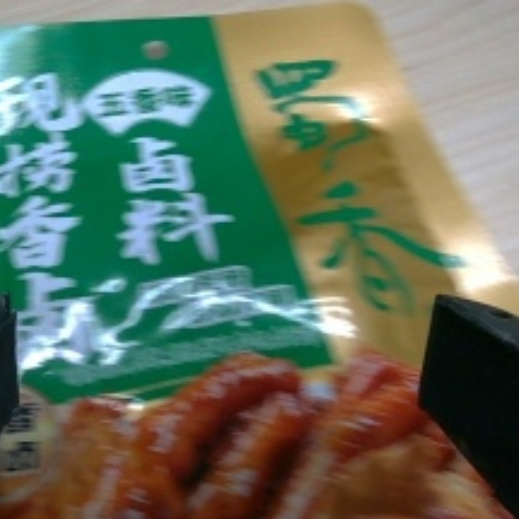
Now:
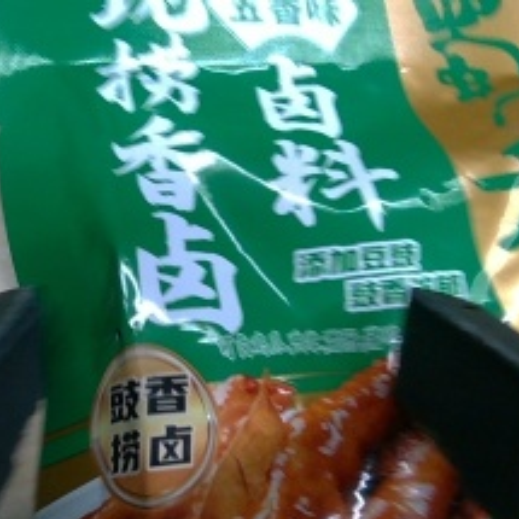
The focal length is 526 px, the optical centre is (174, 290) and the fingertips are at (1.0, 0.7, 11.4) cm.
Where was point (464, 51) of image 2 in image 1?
[303, 110]
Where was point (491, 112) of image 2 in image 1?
[322, 158]
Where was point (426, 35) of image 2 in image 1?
[269, 102]
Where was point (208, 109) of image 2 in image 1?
[79, 185]
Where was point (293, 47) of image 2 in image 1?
[154, 128]
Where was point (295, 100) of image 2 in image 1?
[155, 167]
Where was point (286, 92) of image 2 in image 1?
[147, 163]
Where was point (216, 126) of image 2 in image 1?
[83, 197]
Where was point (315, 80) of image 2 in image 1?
[174, 150]
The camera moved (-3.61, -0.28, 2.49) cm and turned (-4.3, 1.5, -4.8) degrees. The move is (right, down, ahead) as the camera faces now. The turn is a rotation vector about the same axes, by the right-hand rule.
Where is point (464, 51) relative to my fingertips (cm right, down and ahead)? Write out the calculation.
Same point in image 1: (303, 110)
Lens distortion: small
With the camera's turn undone = (303, 110) rotated by (4.3, -1.5, 4.8) degrees = (308, 77)
Disparity in x = 308 - 464 = -156 px
Pixels from centre = 308 - 174 = 134 px
Depth = (focal length * move right - pixels from centre * move ahead) / disparity = (526 * (-3.61) - 134 * 2.49) / (-156) = (-1898.86 - 333.66) / (-156) = -2232.52 / (-156) = 14.3 cm
Right of the camera: about 8.0 cm
Down from the camera: about -6.6 cm
From the fingertips = (right, down, depth) - fingertips = (8.0, -6.6, 14.3) - (1.0, 0.7, 11.4) = (7.0, -7.3, 2.9) cm
Between the fingers? no
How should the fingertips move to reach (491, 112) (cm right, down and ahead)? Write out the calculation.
Same point in image 1: (322, 158)
Lens distortion: small
With the camera's turn undone = (322, 158) rotated by (4.3, -1.5, 4.8) degrees = (323, 129)
Disparity in x = 323 - 491 = -168 px
Pixels from centre = 323 - 174 = 149 px
Depth = (focal length * move right - pixels from centre * move ahead) / disparity = (526 * (-3.61) - 149 * 2.49) / (-168) = (-1898.86 - 371.01) / (-168) = -2269.87 / (-168) = 13.5 cm
Right of the camera = (x - centre x) * depth / focal length = (491 - 174) * 13.5 / 526 = 8.1 cm
Down from the camera = (y - centre y) * depth / focal length = (112 - 290) * 13.5 / 526 = -4.6 cm
From the fingertips = (right, down, depth) - fingertips = (8.1, -4.6, 13.5) - (1.0, 0.7, 11.4) = (7.1, -5.3, 2.1) cm
Between the fingers? no
